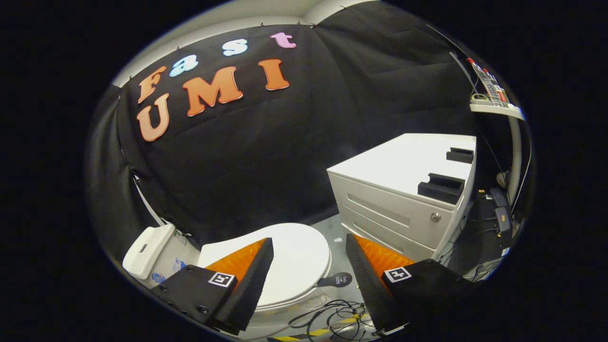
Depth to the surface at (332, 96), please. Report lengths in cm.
100.0
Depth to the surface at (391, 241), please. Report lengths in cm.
36.8
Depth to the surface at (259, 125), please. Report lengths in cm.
90.3
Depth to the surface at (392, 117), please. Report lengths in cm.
91.1
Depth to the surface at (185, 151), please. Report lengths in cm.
76.8
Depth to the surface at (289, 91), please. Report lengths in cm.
89.6
